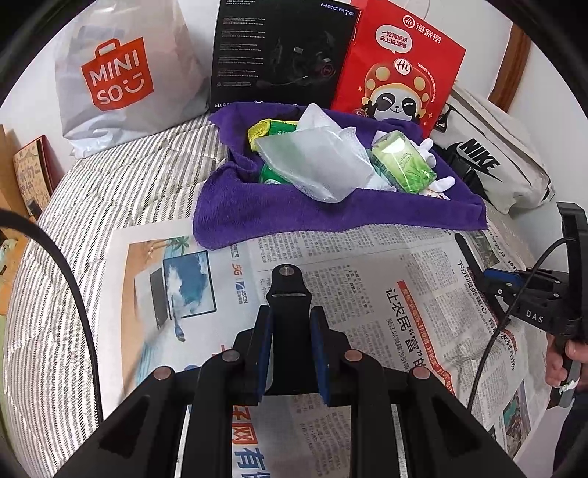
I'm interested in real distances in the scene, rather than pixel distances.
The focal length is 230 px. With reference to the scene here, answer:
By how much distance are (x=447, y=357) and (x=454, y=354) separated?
1.1 centimetres

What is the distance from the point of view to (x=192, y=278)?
14.7 cm

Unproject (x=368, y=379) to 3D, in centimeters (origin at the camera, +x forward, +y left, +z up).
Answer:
(6.2, -2.5, -4.0)

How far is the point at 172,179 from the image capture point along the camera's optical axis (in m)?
0.203

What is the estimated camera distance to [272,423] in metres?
0.101

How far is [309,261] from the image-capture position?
172 mm

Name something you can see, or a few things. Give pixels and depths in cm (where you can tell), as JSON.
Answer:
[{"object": "black box", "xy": [279, 55]}, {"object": "green packet", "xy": [270, 177]}, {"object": "striped bed", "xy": [121, 184], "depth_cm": 18.9}, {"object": "clear plastic bag", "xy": [312, 166]}, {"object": "metal stud", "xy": [286, 270], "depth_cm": 14.1}, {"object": "red panda bag", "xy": [397, 74]}]

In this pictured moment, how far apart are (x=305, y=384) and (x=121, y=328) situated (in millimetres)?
123

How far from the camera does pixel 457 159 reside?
336mm

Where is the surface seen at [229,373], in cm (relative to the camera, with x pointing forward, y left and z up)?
(6.8, 2.1, -4.0)

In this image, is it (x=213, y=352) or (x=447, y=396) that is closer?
(x=447, y=396)

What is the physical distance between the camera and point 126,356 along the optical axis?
10.6 cm

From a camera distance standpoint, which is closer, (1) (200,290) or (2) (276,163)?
(1) (200,290)

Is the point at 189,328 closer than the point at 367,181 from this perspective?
Yes

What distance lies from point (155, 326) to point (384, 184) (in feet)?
0.722

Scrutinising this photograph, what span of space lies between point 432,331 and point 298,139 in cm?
20.8

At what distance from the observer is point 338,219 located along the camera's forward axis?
0.184 meters

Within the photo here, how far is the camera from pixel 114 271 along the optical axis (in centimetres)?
13.6
